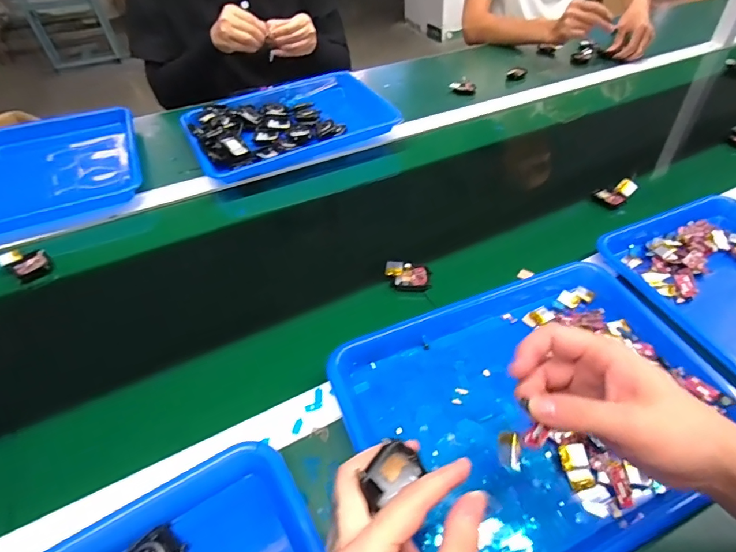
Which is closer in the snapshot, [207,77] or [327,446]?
[327,446]

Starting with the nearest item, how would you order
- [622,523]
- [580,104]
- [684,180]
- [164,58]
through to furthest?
[622,523] < [164,58] < [580,104] < [684,180]

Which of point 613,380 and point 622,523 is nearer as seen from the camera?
point 613,380

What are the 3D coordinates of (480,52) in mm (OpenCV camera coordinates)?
(292, -575, 1098)

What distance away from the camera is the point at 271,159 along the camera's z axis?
0.700 meters

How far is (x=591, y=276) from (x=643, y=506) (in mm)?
235

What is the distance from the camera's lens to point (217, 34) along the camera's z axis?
82.0 centimetres

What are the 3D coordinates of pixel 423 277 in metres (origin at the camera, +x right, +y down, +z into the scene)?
(0.068, 0.002, 0.515)

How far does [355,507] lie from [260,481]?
144 mm

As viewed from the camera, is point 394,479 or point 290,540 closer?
point 394,479

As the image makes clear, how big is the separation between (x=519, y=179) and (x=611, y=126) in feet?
0.998

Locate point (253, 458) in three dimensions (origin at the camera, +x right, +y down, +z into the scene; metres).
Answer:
(-0.090, 0.147, 0.360)

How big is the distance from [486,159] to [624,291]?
99.5 centimetres

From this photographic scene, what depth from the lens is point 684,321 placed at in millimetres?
432

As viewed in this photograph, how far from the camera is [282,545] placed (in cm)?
33.5

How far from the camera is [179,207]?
0.672 meters

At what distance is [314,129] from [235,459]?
1.833 feet

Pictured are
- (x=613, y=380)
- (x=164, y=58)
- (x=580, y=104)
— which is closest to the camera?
(x=613, y=380)

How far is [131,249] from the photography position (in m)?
0.649

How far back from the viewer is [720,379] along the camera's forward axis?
0.371 metres

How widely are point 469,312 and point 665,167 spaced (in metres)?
1.165

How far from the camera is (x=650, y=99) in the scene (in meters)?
1.156

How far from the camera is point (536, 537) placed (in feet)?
1.054
